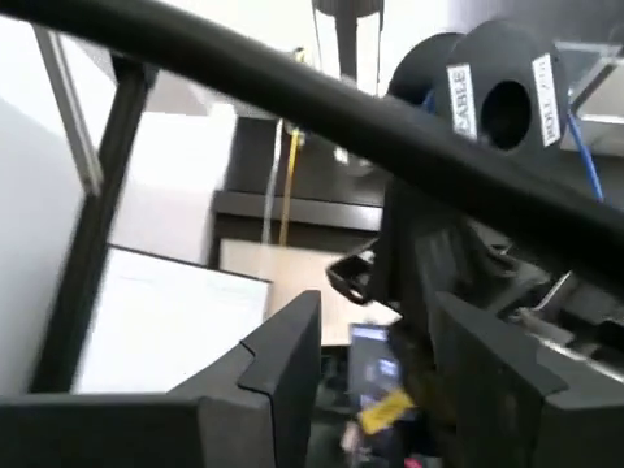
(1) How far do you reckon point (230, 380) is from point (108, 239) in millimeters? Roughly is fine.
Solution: 572 millimeters.
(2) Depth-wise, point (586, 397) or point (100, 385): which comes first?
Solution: Point (586, 397).
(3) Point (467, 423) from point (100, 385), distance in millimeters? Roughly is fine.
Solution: 2700 millimeters.
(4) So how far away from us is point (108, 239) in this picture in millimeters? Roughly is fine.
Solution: 573 millimeters.
